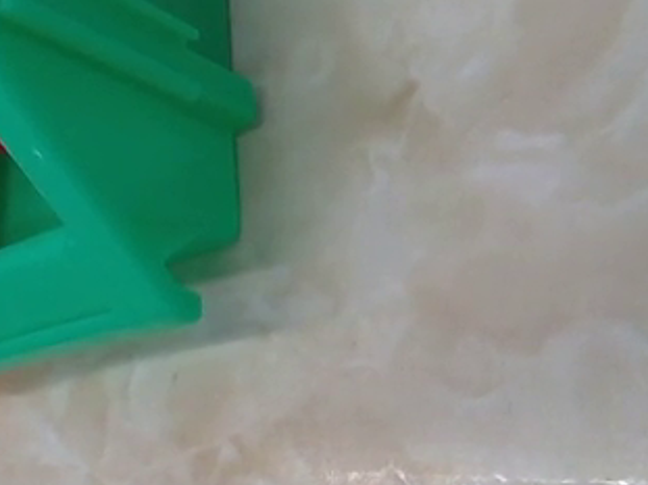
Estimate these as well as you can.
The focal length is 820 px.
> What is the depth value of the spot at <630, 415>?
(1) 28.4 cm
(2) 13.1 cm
2
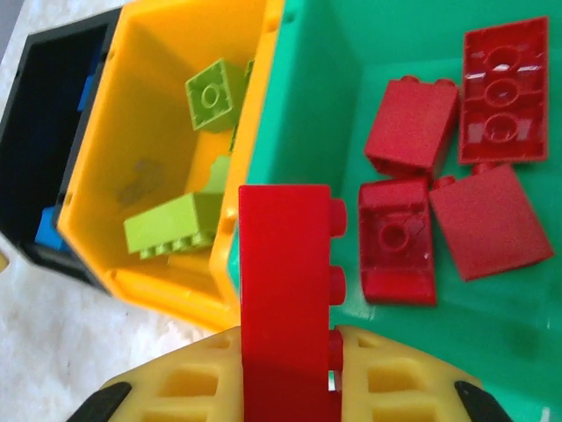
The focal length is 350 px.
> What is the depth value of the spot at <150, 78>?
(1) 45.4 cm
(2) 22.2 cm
2
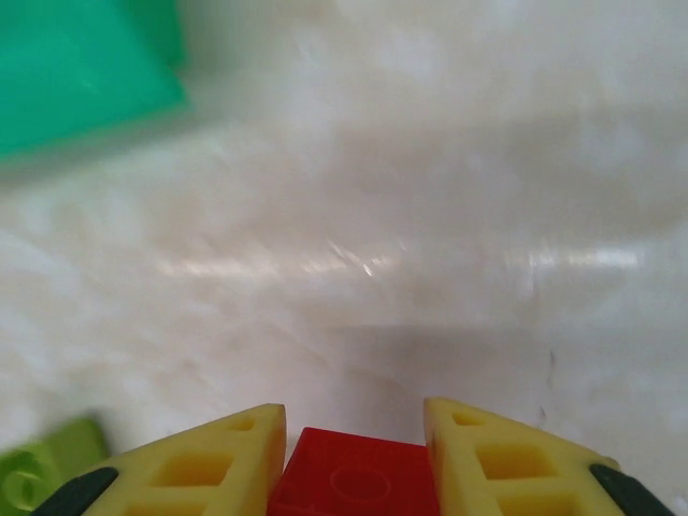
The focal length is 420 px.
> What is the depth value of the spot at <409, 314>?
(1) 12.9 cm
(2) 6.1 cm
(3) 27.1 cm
1
